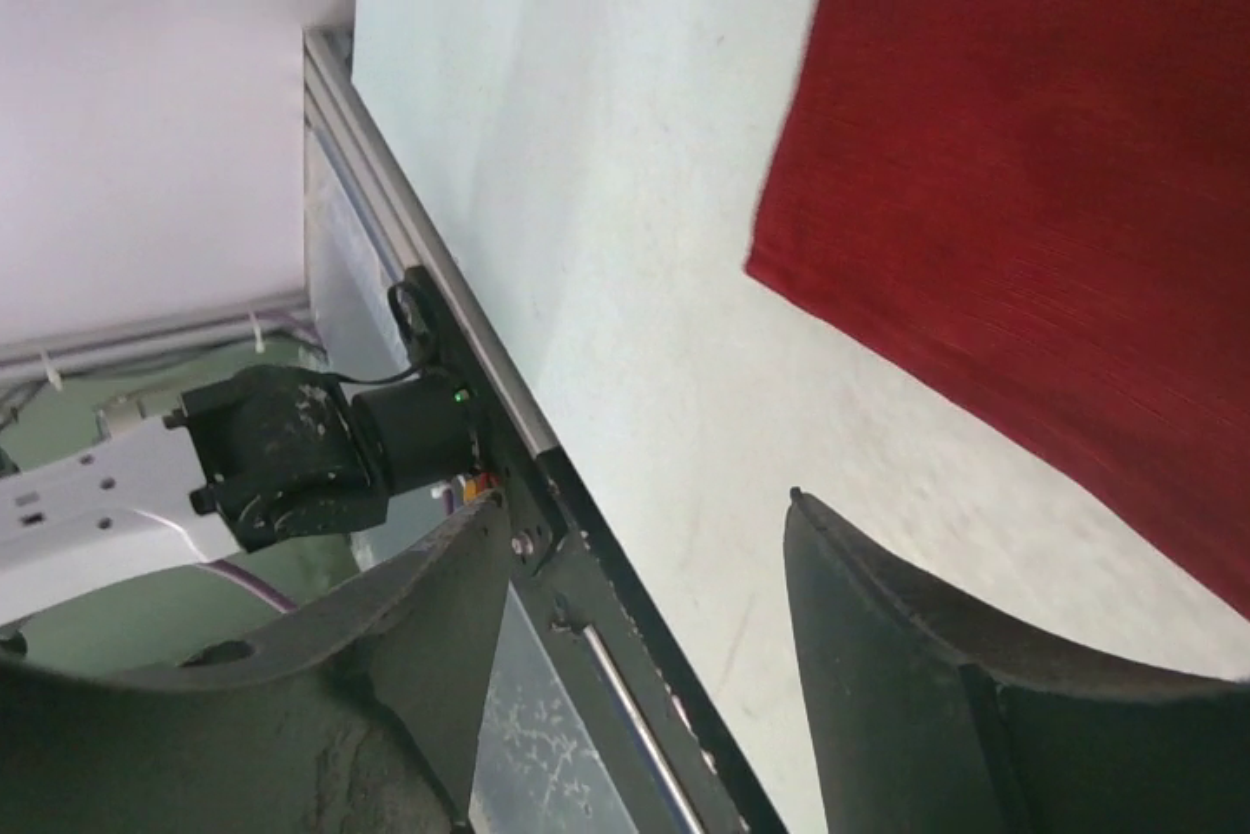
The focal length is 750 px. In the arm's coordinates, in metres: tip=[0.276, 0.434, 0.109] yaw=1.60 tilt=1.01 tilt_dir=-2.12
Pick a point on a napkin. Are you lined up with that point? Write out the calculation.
Napkin: at (1127, 226)
Spot straight below the gripper: (930, 394)
Offset right in the picture ~ 0.041 m
Offset up in the picture ~ 0.051 m
Picture right, in the arm's axes = (cos(yaw), sin(yaw)) = (cos(1.60), sin(1.60)) = (-0.029, 1.000)
Picture up, in the arm's axes = (-sin(yaw), cos(yaw)) = (-1.000, -0.029)
Move = offset right * picture right + offset up * picture up = 0.041 * (-0.029, 1.000) + 0.051 * (-1.000, -0.029) = (-0.052, 0.040) m
New position = tip + move = (0.276, 0.434) + (-0.052, 0.040) = (0.224, 0.474) m
Distance to move = sqrt((-0.052)**2 + 0.040**2) = 0.066 m
Lined up (within 0.02 m)? 0.066 >= 0.02, so no
